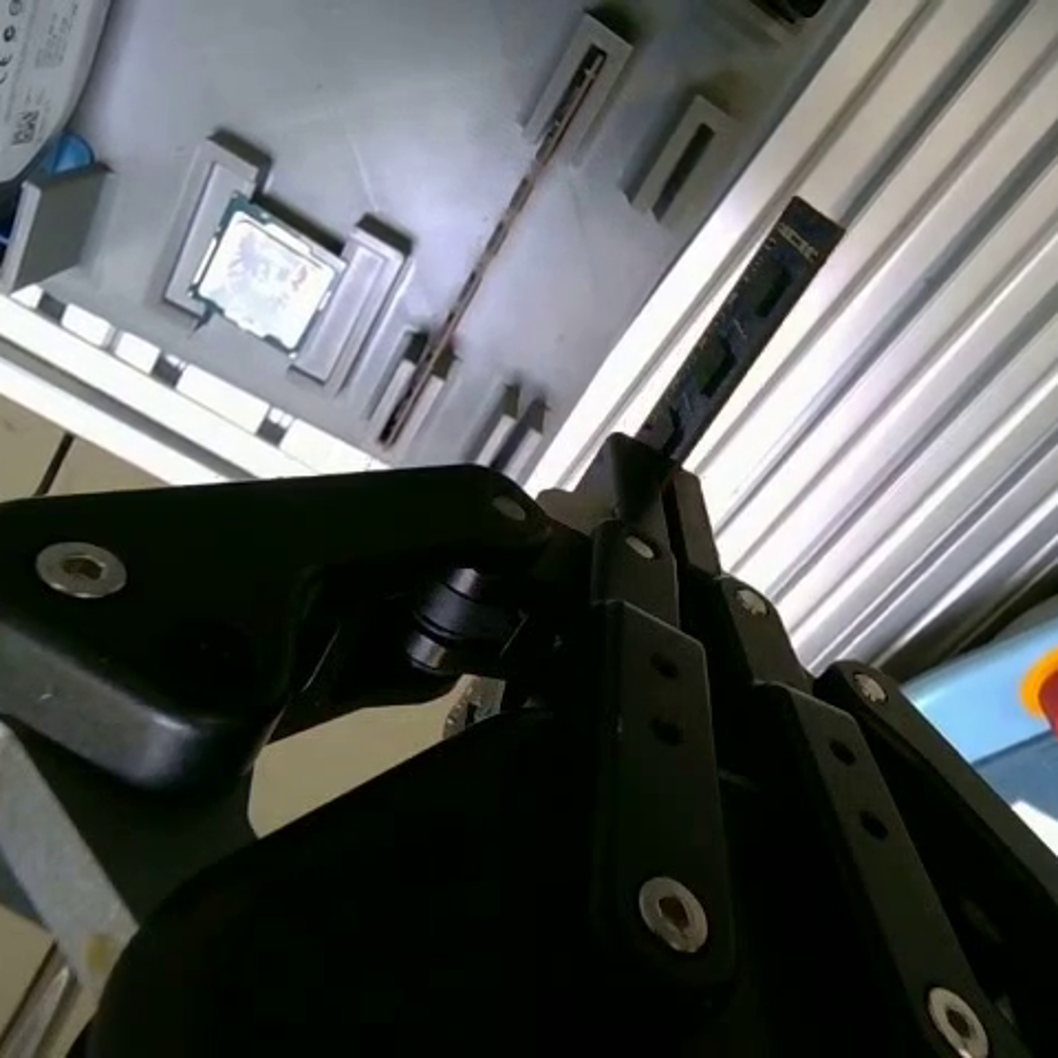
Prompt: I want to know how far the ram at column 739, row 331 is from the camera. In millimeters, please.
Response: Roughly 143 millimeters from the viewpoint.

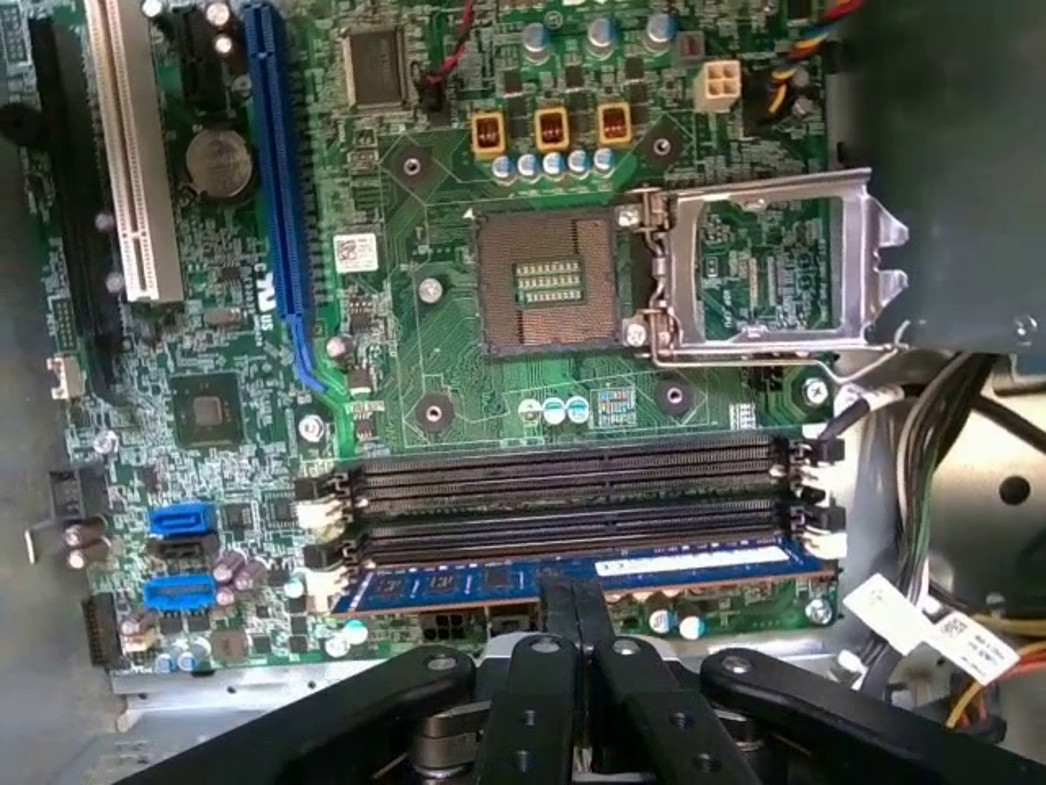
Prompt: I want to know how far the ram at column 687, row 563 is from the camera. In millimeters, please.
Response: Roughly 183 millimeters from the viewpoint.

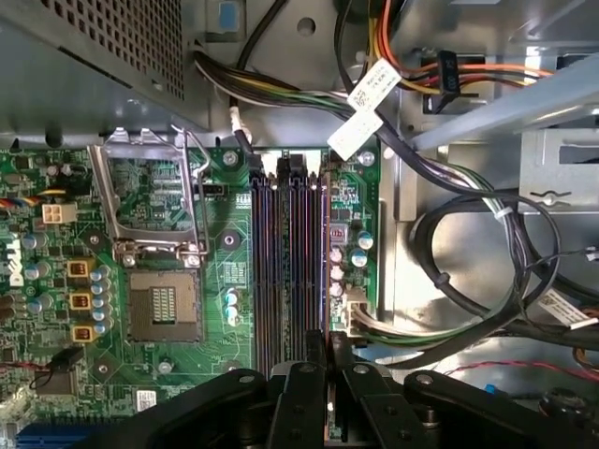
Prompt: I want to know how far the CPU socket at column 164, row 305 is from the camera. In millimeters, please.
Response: Roughly 207 millimeters from the viewpoint.

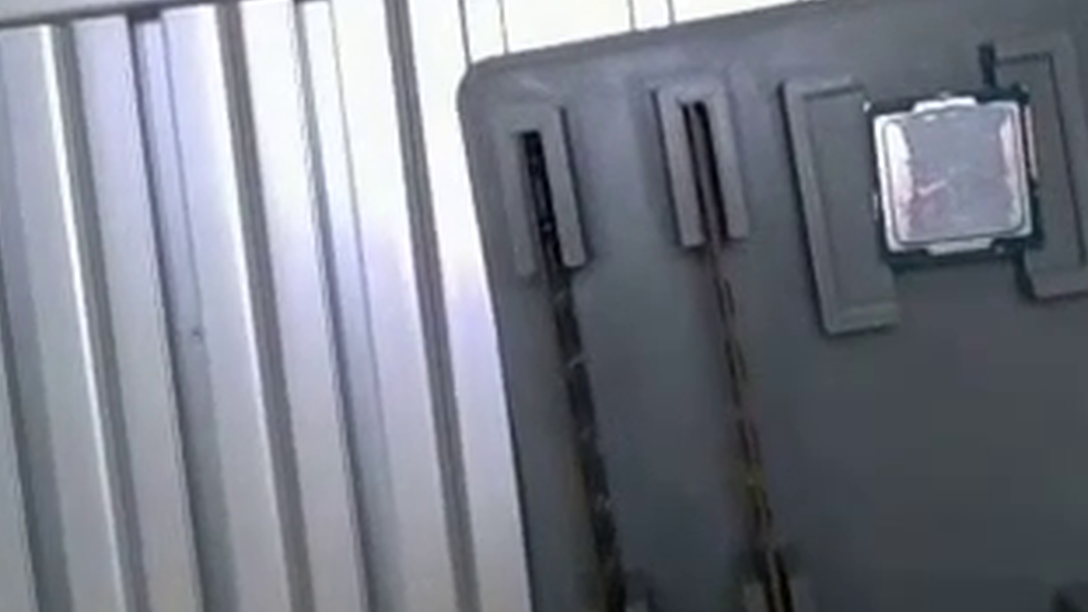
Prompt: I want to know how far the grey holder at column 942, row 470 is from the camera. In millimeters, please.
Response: Roughly 319 millimeters from the viewpoint.

